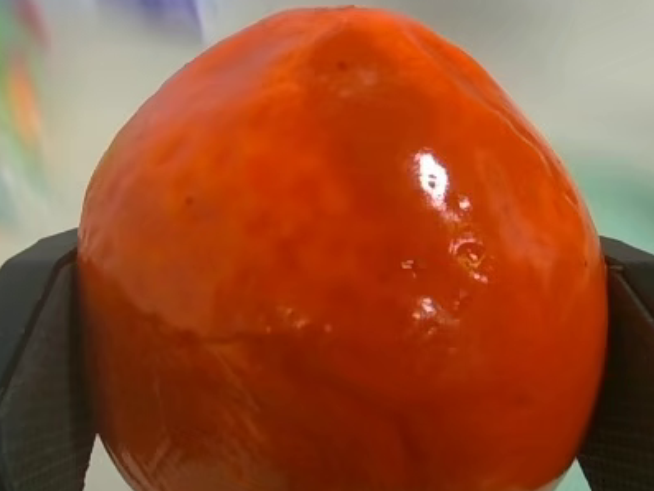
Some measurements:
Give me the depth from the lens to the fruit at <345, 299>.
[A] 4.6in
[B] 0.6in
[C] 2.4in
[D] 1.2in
C
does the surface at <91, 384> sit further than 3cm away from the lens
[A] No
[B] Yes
B
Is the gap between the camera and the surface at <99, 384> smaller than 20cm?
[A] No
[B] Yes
B
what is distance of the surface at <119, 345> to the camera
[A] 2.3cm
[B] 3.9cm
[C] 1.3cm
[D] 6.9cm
D
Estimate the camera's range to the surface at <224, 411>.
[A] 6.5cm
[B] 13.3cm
A
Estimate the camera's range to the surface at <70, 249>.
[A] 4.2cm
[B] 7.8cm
B
